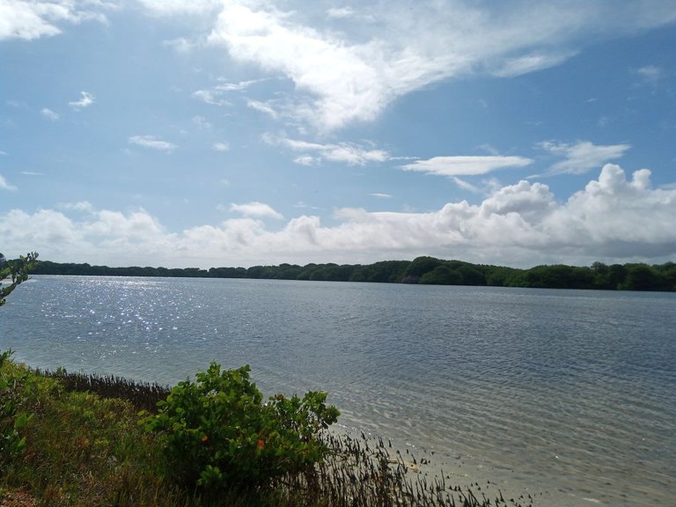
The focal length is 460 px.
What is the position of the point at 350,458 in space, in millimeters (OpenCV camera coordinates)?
(334, 5354, 11906)

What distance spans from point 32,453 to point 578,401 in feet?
63.3

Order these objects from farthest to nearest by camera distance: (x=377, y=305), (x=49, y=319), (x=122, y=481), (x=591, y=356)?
(x=377, y=305)
(x=49, y=319)
(x=591, y=356)
(x=122, y=481)

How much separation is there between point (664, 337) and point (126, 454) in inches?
1922

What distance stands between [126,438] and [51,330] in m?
39.5

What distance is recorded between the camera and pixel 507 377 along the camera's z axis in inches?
935

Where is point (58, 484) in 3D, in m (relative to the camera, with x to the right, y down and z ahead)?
(-4.19, 3.46, 6.82)

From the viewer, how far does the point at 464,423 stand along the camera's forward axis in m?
15.7

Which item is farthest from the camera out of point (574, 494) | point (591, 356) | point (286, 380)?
point (591, 356)

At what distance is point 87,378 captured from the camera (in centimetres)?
1844

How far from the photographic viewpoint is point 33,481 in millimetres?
6633

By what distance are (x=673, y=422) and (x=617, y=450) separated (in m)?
4.98

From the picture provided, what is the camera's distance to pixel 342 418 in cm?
1620

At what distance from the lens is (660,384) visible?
22.9 m

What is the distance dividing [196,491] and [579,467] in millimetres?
10190

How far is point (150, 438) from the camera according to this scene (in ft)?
31.4

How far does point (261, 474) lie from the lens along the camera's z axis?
7.09m

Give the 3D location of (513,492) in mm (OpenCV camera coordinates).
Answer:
(4091, 5567, 10602)

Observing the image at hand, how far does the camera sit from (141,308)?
242 ft

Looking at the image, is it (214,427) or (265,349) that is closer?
(214,427)

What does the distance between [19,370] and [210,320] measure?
124ft

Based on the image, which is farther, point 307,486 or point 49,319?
point 49,319

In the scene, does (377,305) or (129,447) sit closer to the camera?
(129,447)
